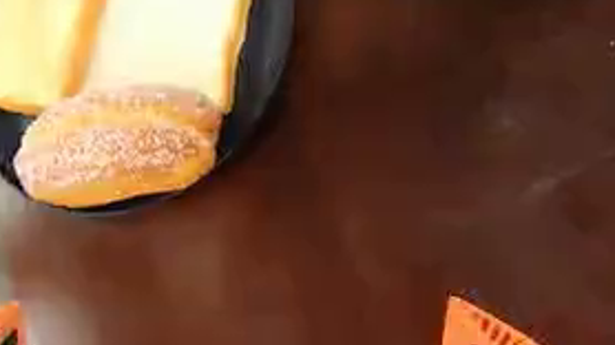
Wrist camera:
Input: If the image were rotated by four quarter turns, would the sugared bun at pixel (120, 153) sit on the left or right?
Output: Left.
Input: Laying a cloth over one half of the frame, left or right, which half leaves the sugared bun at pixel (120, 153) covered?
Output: Left.
